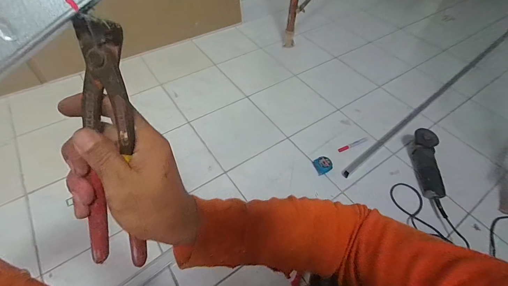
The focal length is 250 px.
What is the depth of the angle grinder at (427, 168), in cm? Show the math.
Edges: (422, 128), (431, 199)
Actual size ≈ 25.5 cm
Size in the image = √((431 - 422)² + (199 - 128)²) = 72 px
Depth = focal length × actual size / size in the image = 250 × 25.5 / 72 = 88.5 cm
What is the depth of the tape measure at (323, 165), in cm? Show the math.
Edges: (315, 169), (331, 160)
Actual size ≈ 6.6 cm
Size in the image = √((331 - 315)² + (169 - 160)²) = 18 px
Depth = focal length × actual size / size in the image = 250 × 6.6 / 18 = 91.7 cm
